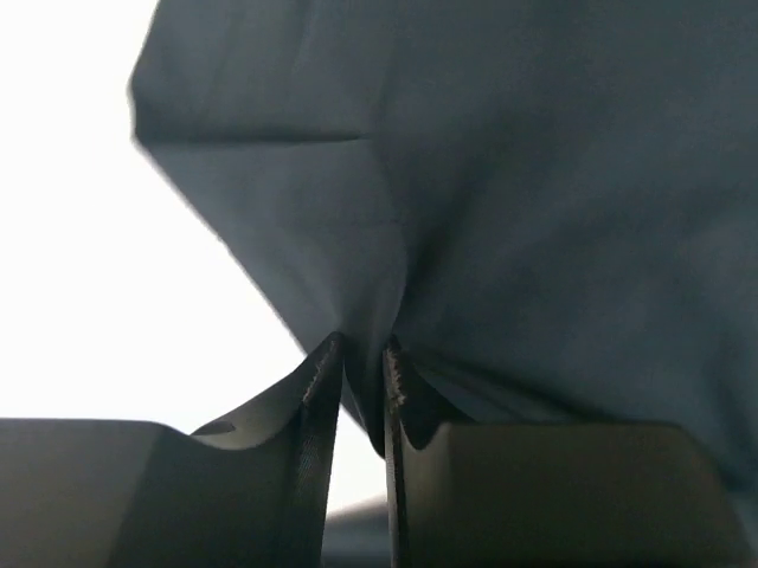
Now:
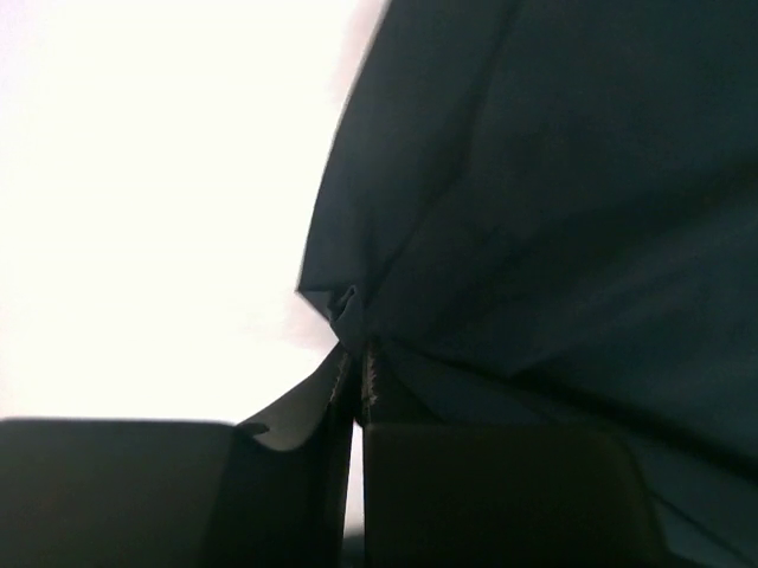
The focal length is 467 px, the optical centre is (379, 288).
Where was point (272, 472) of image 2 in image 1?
on the gripper
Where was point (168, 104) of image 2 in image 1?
out of view
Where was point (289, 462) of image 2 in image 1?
on the gripper
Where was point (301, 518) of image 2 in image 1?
on the gripper
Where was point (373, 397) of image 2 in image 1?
on the gripper
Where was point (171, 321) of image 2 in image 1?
[22, 360]
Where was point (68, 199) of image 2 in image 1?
out of view
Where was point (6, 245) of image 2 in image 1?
out of view
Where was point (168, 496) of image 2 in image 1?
on the gripper
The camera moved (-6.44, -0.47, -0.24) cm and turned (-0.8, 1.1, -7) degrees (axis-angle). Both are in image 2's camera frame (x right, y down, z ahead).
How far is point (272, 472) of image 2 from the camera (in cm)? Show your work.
In image 1: it moves with the camera, so can't triangulate
Depth by eye ≈ 4.5 cm
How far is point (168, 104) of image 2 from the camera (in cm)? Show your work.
In image 1: out of view, so can't triangulate
Depth by eye ≈ 15.4 cm
